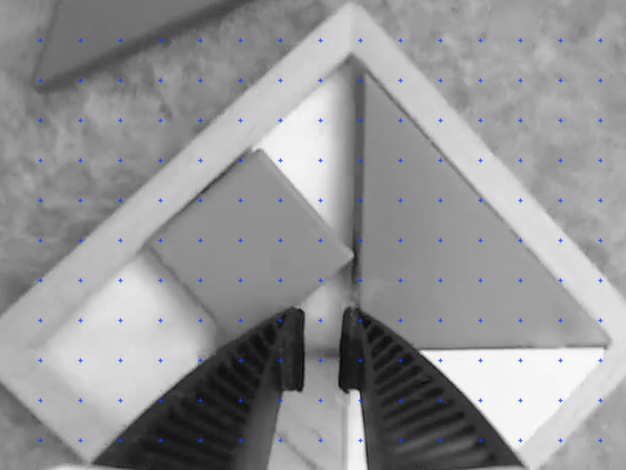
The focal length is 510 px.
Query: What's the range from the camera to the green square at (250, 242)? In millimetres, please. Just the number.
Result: 120
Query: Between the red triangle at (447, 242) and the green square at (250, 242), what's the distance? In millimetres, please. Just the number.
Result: 49
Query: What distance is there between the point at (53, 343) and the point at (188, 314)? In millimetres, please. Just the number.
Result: 31
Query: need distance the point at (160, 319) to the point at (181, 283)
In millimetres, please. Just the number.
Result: 14
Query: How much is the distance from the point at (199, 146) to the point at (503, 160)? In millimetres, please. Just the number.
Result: 81
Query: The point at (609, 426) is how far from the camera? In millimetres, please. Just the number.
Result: 139
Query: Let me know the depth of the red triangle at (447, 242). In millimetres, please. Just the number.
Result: 126
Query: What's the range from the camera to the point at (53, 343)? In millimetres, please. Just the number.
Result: 124
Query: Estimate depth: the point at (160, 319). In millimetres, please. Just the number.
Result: 127
